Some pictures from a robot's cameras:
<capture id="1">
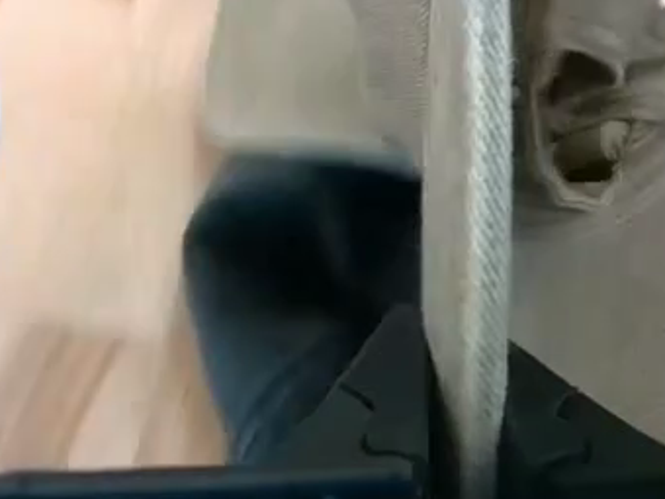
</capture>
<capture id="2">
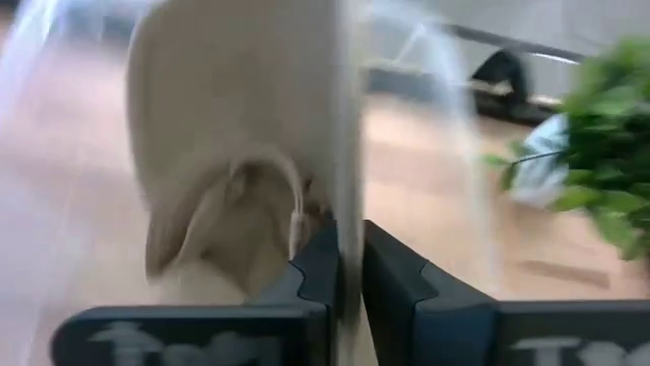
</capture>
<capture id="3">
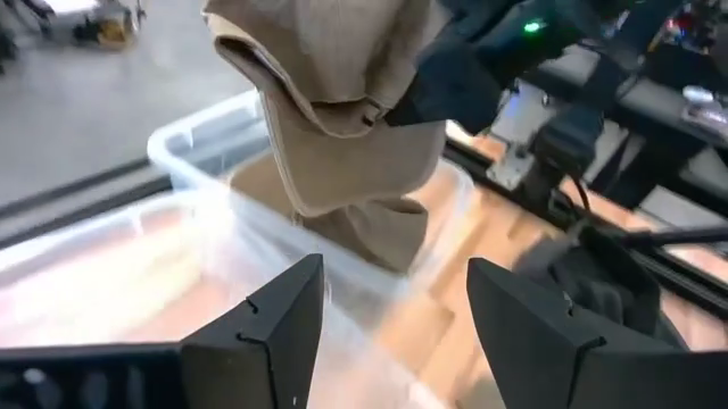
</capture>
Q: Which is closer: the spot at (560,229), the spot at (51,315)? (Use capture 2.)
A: The spot at (51,315) is nearer.
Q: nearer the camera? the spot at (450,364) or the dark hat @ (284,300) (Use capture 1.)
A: The spot at (450,364) is nearer.
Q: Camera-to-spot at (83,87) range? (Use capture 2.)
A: Around 28.9 centimetres.
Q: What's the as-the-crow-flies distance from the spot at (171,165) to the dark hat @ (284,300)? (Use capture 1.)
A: My estimate is 7.6 centimetres.
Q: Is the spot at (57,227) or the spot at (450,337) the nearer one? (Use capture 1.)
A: Pretty sure it's the spot at (450,337).
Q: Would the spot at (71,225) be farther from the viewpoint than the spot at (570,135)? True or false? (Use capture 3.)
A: false
